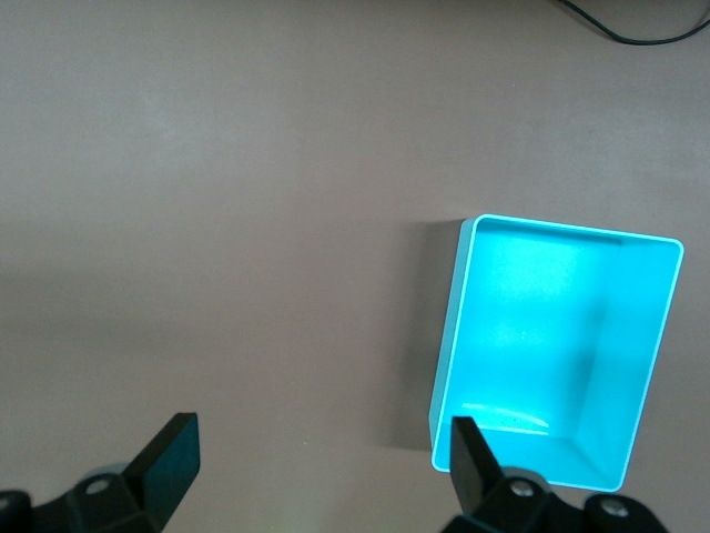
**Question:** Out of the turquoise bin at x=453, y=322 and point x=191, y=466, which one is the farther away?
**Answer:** The turquoise bin at x=453, y=322

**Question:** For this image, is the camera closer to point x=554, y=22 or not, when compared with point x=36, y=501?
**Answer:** Yes

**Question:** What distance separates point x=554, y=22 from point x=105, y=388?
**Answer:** 78.9 centimetres

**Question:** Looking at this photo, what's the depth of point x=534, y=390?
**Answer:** 61.7 centimetres

